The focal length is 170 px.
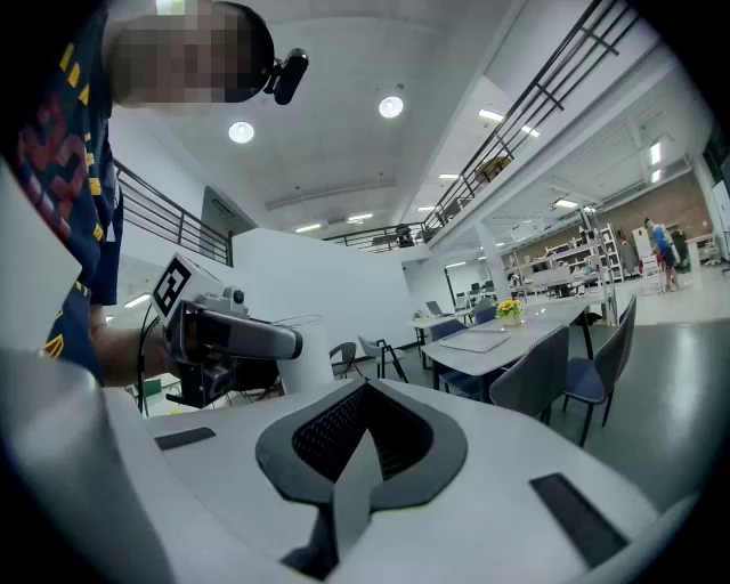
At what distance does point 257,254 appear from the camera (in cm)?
340.3

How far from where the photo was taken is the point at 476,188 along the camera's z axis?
10.412 feet

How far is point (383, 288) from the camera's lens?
3893 millimetres

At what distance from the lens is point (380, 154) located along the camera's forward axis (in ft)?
16.29

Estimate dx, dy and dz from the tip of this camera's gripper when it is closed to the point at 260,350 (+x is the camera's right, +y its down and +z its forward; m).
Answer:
(-0.076, -0.008, 0.014)

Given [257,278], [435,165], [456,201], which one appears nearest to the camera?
[257,278]

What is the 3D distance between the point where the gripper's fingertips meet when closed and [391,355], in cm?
214.6

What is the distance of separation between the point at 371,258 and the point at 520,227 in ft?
10.00

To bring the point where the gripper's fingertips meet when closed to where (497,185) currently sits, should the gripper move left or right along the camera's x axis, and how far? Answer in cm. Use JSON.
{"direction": "right", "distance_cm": 239.4}

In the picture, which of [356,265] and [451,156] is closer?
[356,265]

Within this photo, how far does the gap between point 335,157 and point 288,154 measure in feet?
5.04

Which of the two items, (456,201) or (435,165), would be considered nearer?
(456,201)

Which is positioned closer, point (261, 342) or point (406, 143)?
point (261, 342)

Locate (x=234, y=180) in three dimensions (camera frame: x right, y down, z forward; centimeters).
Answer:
(-367.0, -318.1, 361.1)

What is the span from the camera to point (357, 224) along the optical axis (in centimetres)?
826.3

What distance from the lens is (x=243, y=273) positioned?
10.924 ft

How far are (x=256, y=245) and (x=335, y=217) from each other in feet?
16.84

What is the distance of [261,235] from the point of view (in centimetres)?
345.2

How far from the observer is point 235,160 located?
3454 mm

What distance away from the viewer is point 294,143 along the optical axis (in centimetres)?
379.9

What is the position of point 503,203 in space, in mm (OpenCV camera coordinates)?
(2572, -1687, 2476)

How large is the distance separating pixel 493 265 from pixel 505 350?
331.4 cm

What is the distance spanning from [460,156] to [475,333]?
6.65 m

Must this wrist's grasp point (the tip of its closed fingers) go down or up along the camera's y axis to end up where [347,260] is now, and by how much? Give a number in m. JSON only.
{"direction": "up", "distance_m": 0.796}

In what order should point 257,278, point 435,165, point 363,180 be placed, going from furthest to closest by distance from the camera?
point 363,180 → point 435,165 → point 257,278

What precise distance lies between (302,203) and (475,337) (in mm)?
7330

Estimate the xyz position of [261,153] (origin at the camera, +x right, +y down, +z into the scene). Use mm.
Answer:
(-2990, -4068, 3696)
